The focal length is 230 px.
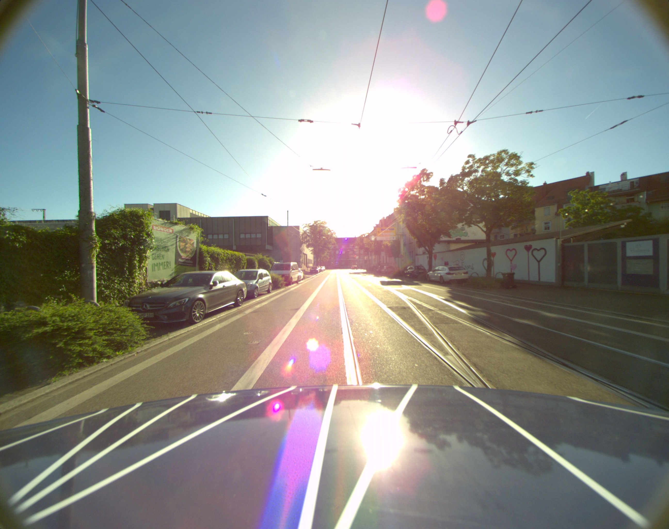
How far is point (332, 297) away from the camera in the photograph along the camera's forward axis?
12.0m

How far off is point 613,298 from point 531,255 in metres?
5.28

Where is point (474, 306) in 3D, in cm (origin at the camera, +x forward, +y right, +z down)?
(900, 530, 151)

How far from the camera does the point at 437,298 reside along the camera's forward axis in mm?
11035

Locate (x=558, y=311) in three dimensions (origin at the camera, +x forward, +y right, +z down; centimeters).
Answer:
(806, 764, 152)

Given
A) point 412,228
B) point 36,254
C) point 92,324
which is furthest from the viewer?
point 412,228

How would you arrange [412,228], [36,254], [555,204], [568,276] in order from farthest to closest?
[555,204], [412,228], [568,276], [36,254]

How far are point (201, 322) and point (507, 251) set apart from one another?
1918 cm

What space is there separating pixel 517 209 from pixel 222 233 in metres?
56.9

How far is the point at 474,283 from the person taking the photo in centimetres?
1552

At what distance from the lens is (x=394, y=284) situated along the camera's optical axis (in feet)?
61.3

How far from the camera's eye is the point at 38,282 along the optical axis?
6.02 metres

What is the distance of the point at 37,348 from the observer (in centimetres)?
353

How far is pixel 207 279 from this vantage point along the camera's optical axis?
7769 millimetres

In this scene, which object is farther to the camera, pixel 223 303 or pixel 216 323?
pixel 223 303

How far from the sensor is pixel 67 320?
4.24 m

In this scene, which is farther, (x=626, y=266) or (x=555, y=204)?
(x=555, y=204)

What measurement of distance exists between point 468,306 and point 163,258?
1300cm

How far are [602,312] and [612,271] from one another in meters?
4.90

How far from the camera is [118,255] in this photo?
8185 millimetres

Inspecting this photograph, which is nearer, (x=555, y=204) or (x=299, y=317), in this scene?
(x=299, y=317)

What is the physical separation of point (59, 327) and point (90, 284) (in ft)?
12.9

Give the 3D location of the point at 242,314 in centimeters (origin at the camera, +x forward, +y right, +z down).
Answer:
(844, -335, 171)
